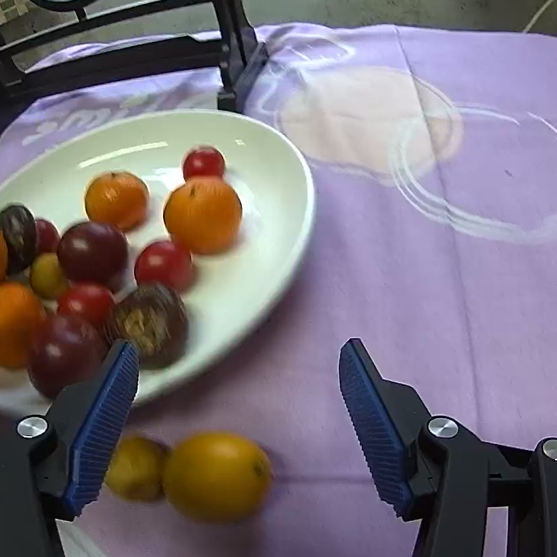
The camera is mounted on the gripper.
Query: Rotate the picture 90 degrees anticlockwise: which edge, bottom or top, is the purple cloth at pixel (521,247) now closer to?
Result: top
Query: If the camera pans left, does the purple cloth at pixel (521,247) leave the frame earlier or later than whatever is at the centre right now?
Result: earlier
